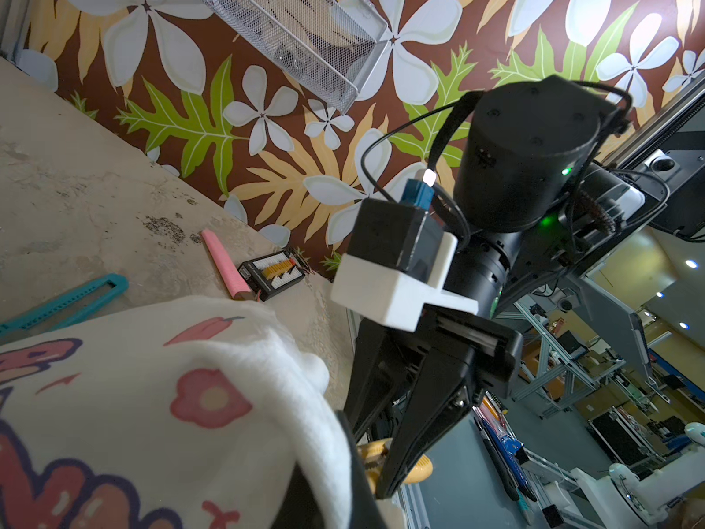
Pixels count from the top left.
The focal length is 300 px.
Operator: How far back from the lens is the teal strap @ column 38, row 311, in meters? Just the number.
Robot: 0.229
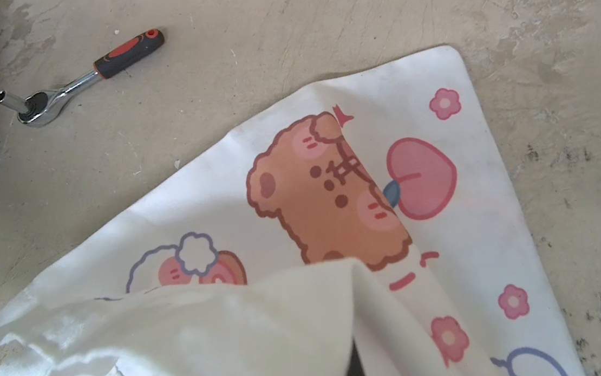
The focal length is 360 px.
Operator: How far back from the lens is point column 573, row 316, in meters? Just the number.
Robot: 0.225
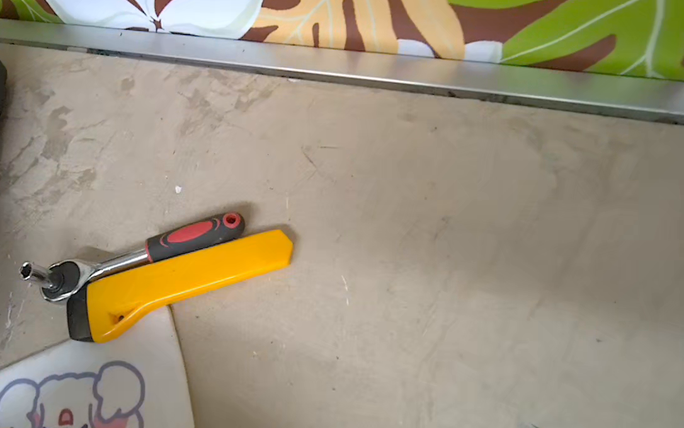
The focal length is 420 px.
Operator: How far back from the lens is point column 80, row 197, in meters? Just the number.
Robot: 0.297
